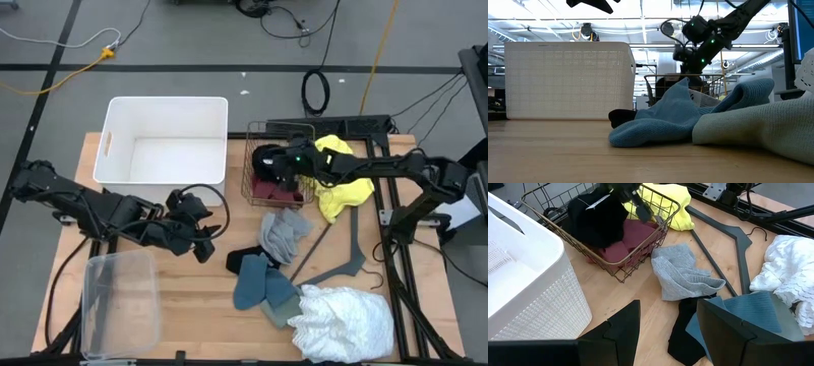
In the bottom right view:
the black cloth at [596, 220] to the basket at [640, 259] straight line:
13 cm.
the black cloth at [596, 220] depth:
35 cm.
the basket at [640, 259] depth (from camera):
41 cm.
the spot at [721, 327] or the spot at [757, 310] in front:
The spot at [721, 327].
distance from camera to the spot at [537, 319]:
19 cm.
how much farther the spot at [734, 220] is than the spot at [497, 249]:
19 cm.
